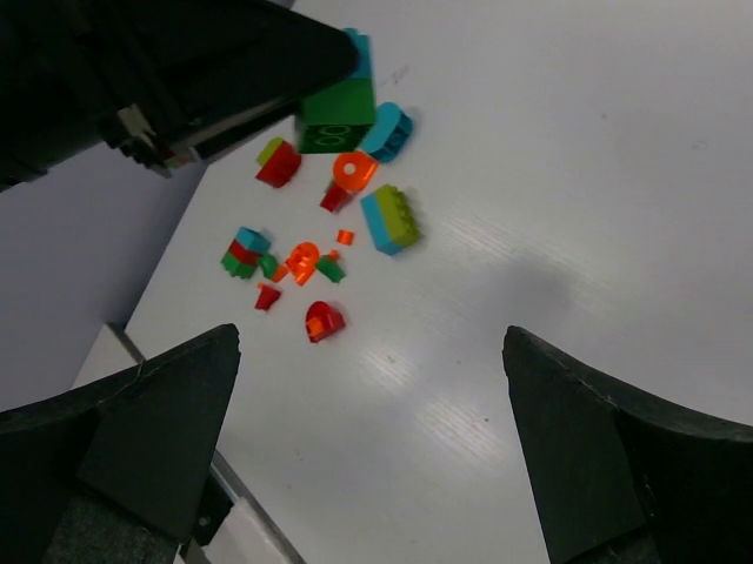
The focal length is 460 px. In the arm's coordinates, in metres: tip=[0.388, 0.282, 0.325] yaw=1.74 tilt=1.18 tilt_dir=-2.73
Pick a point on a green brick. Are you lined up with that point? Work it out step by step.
Green brick: at (335, 116)
Going straight down, the gripper lands at: (555, 371)
Gap right in the image ≈ -0.025 m
Gap up in the image ≈ 0.096 m
Image right, in the arm's axes = (cos(yaw), sin(yaw)) = (cos(1.74), sin(1.74)) = (-0.168, 0.986)
Image up, in the arm's axes = (-sin(yaw), cos(yaw)) = (-0.986, -0.168)
Move = gap right * image right + gap up * image up = -0.025 * (-0.168, 0.986) + 0.096 * (-0.986, -0.168) = (-0.090, -0.041) m
Target = tip + move = (0.388, 0.282) + (-0.090, -0.041) = (0.298, 0.241) m
Distance to move = sqrt((-0.090)^2 + (-0.041)^2) = 0.099 m
Lined up (within 0.02 m)? 0.099 >= 0.02, so no
